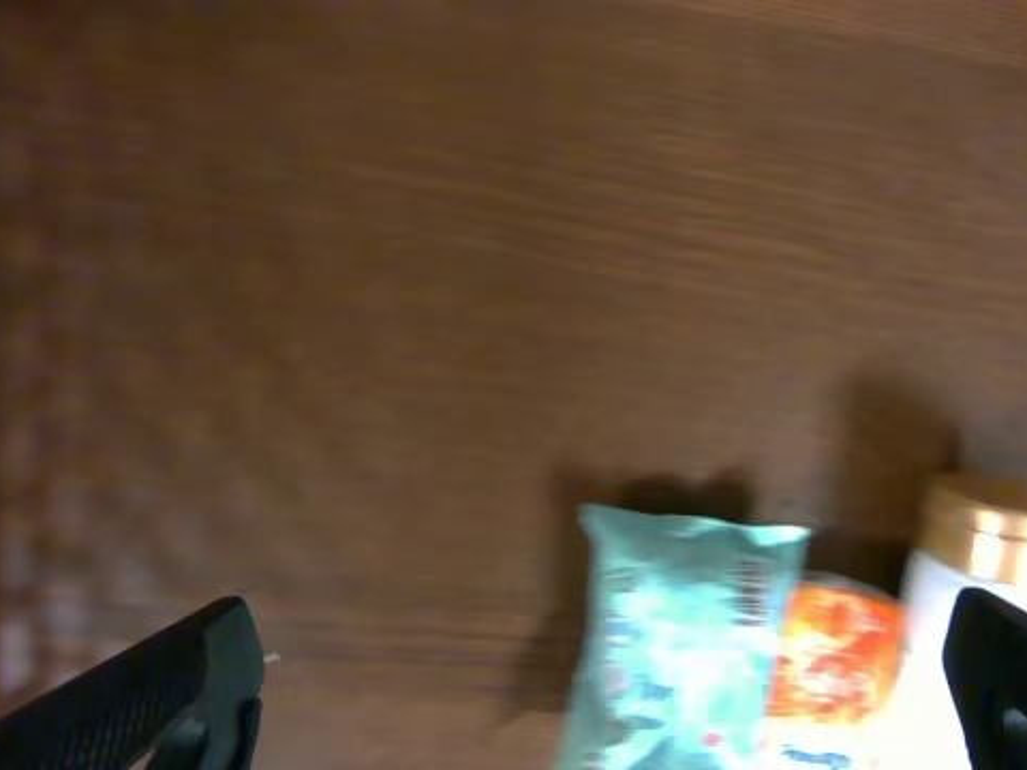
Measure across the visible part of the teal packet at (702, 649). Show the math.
Real span ≈ 6.8 cm
Endpoints: (587, 638), (774, 657)
Apparent span = √((774 − 587)² + (657 − 638)²) = 188 px
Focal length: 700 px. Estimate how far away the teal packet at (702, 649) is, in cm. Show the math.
Distance = focal length × real span ÷ apparent span = 700 × 6.8 ÷ 188 = 25.3 cm
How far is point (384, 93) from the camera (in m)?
0.26
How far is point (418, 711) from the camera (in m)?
0.28
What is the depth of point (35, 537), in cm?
26.0
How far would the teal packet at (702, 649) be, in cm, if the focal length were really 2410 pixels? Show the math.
Distance = focal length × real span ÷ apparent span = 2410 × 6.8 ÷ 188 = 87.2 cm
